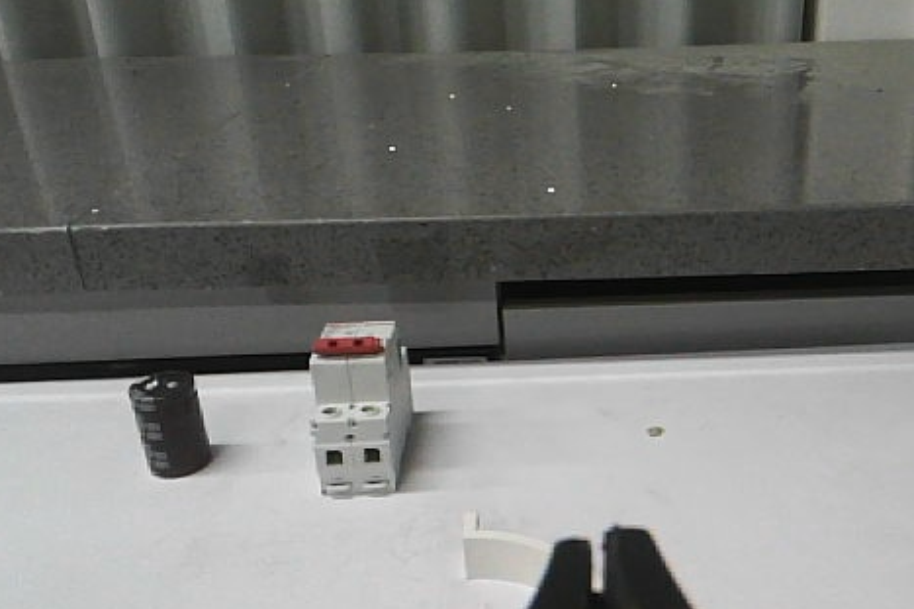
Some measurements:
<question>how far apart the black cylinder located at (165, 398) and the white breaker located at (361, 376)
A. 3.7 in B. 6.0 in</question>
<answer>A</answer>
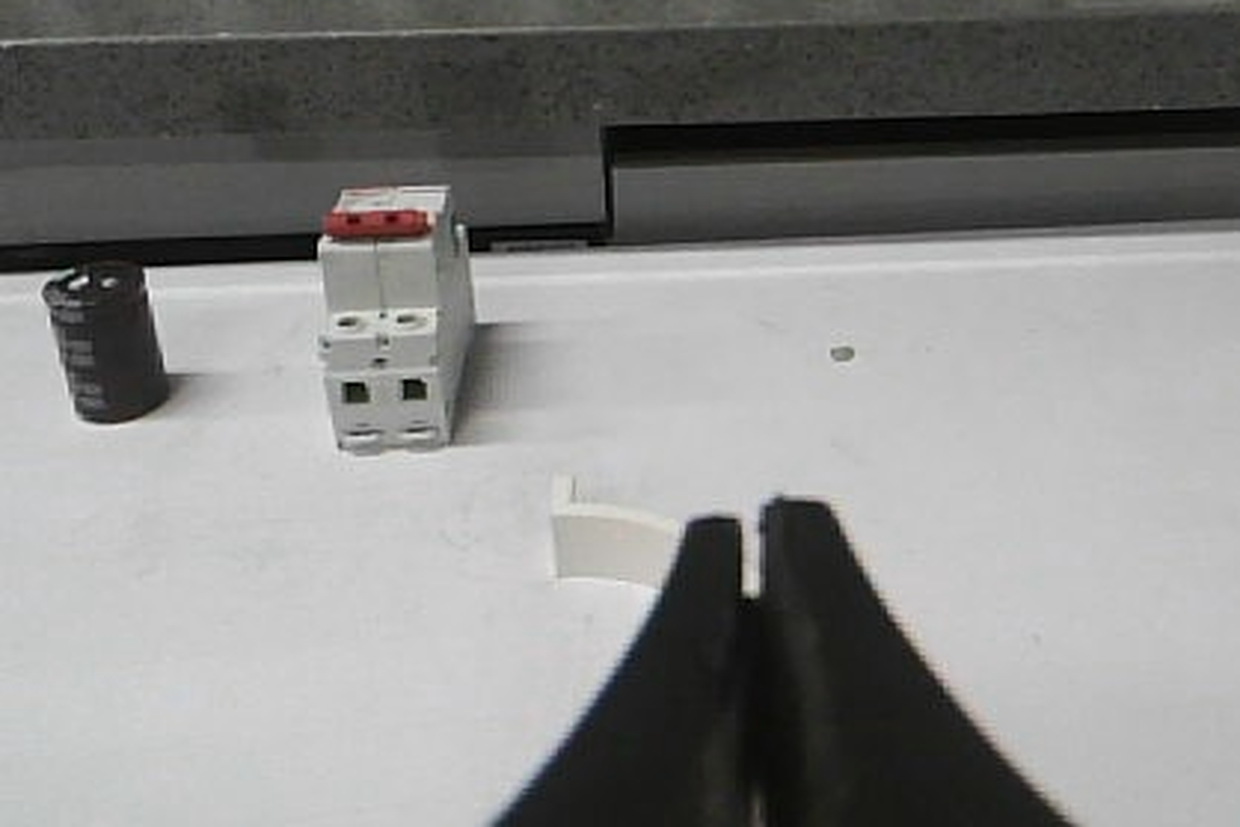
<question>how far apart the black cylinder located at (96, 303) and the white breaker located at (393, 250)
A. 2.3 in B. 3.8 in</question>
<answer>B</answer>
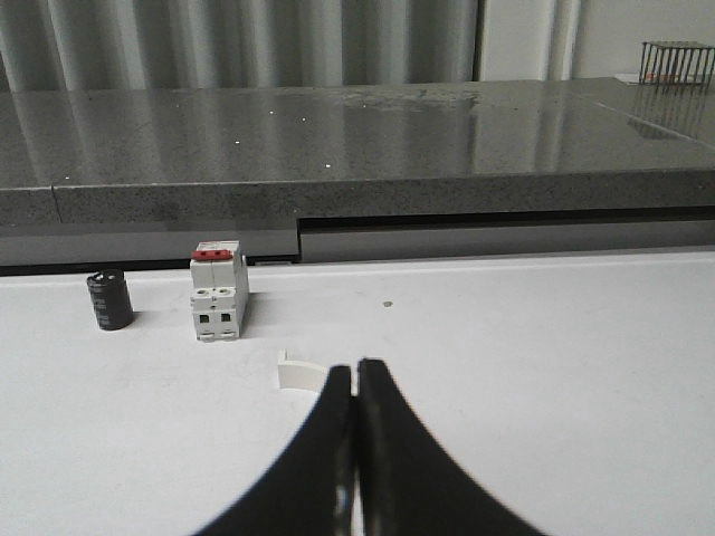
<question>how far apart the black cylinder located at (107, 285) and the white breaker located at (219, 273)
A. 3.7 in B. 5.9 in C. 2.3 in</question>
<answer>A</answer>
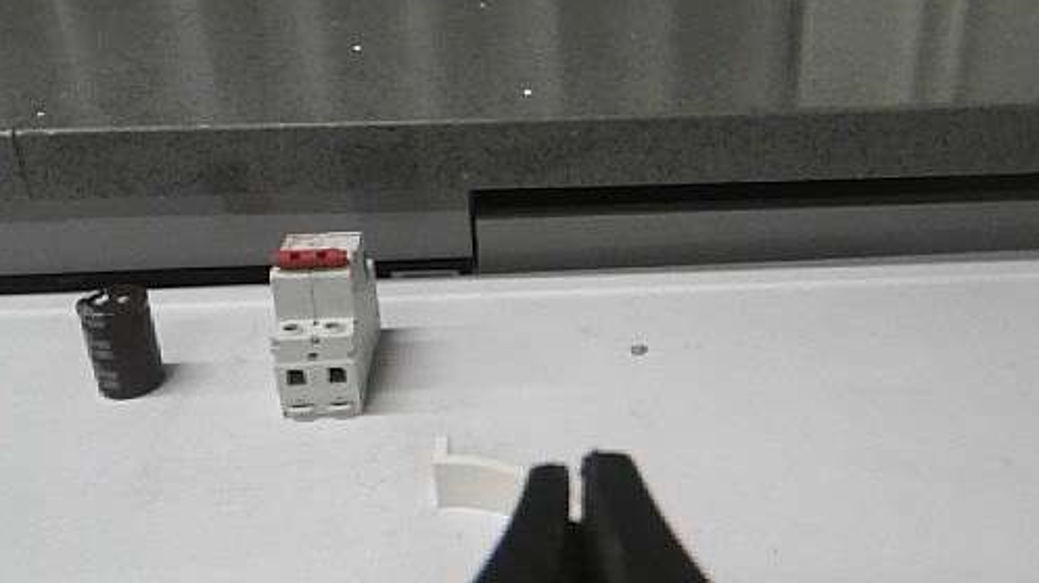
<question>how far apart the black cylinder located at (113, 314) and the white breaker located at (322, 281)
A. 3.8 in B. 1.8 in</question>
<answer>A</answer>
